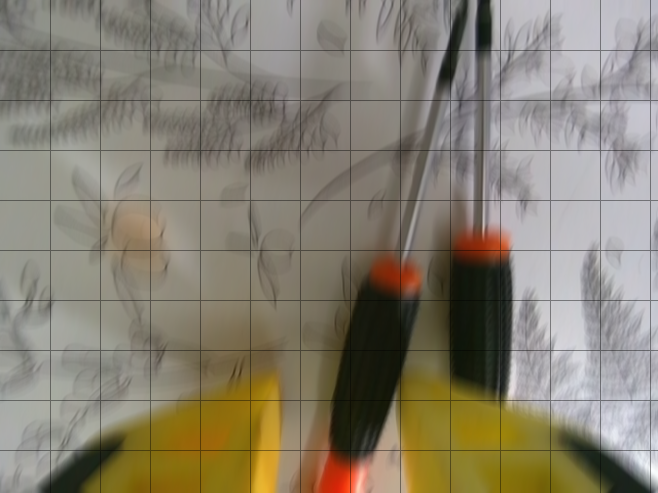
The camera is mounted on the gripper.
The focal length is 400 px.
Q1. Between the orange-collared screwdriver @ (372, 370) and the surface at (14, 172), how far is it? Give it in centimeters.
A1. 8.3

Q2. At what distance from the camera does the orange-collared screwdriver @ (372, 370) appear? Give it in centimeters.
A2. 8.6

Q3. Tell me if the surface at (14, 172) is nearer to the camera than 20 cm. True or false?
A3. true

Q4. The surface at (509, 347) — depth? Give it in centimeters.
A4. 9.0

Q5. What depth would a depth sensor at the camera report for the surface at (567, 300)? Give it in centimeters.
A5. 9.5

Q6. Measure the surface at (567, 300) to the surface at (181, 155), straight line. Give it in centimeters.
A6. 9.3

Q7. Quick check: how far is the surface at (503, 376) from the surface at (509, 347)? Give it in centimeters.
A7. 0.7

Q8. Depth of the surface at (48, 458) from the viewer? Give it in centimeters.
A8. 9.6

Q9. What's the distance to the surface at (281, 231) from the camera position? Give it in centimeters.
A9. 8.6

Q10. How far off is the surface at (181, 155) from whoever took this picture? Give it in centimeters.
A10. 8.0

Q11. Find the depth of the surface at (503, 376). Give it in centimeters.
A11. 9.1

